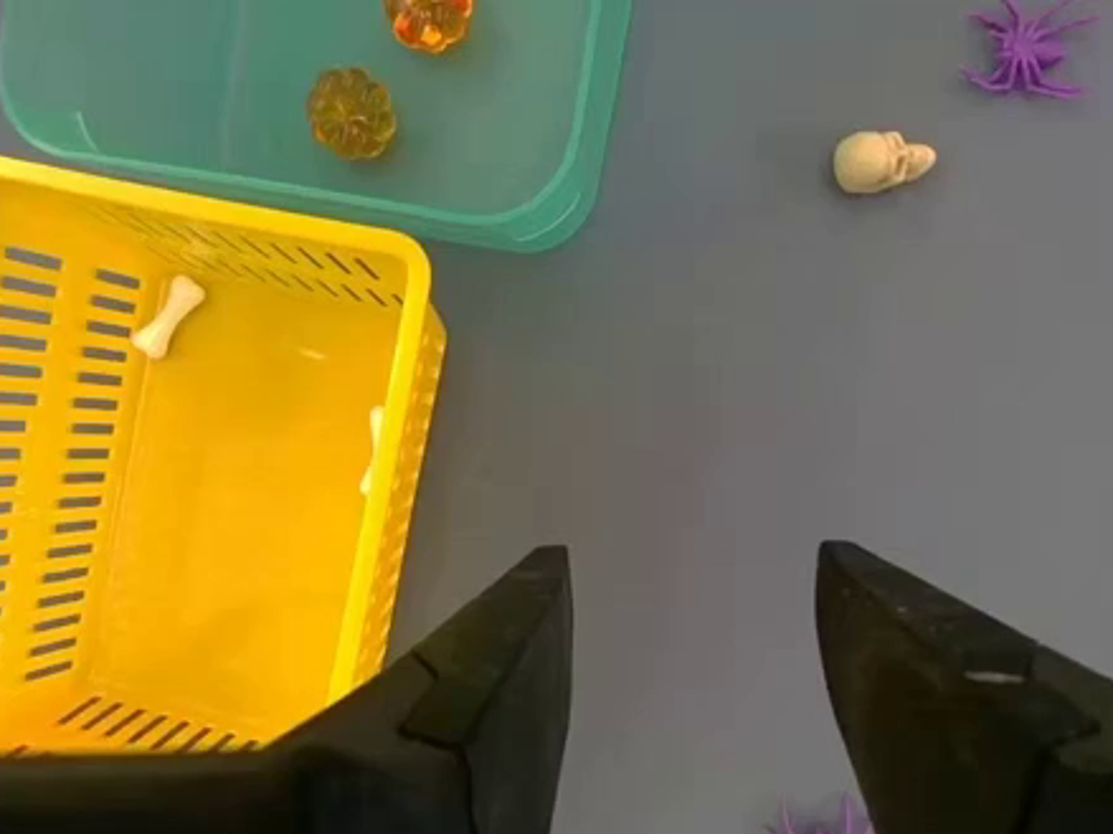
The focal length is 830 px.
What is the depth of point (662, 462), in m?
0.225
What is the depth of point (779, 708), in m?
0.222
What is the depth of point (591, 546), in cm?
22.8
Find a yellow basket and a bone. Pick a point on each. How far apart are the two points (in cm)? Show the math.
Yellow basket: pixel (160, 482), depth ≈ 24.0 cm
Bone: pixel (171, 313), depth ≈ 23.2 cm
Offset across the image ≈ 4.9 cm
Depth offset = 24.0 − 23.2 = 0.8 cm
Straight-line distance = √(offset across the image² + depth offset²) = √(4.9² + 0.8²) = 5.0 cm
